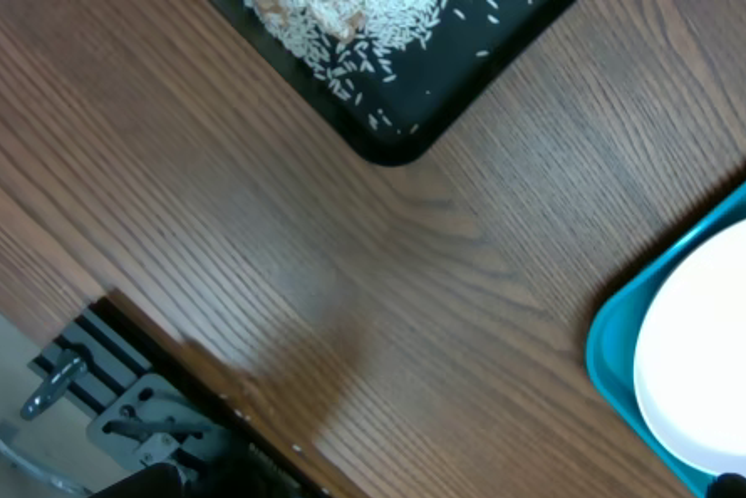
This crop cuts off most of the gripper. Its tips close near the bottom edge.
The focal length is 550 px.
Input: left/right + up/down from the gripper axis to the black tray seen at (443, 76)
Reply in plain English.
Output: The sideways and vertical offset from the gripper's axis to the black tray seen at (443, 76) is 0.3 centimetres left and 5.3 centimetres up.
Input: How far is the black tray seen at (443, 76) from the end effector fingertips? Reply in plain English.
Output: Straight-line range from the fingertips to the black tray seen at (443, 76): 25.9 centimetres.
